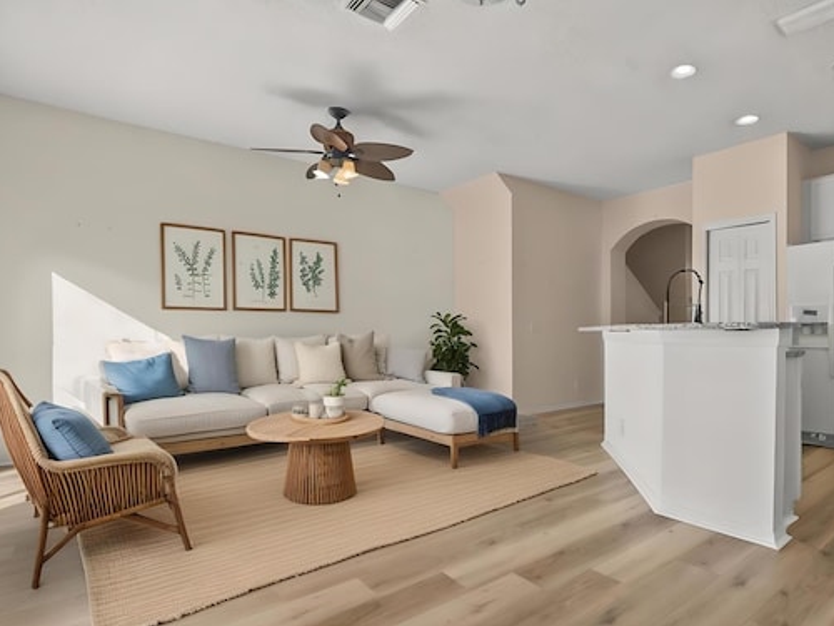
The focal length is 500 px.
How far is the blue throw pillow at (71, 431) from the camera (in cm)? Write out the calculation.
Opposite edges: (31, 410), (111, 452)
Actual size ≈ 39.9 cm
Size in pixels = √((111 - 31)² + (452 - 410)²) = 90 px
Distance from the camera = focal length × actual size / size in pixels = 500 × 39.9 / 90 = 221.7 cm
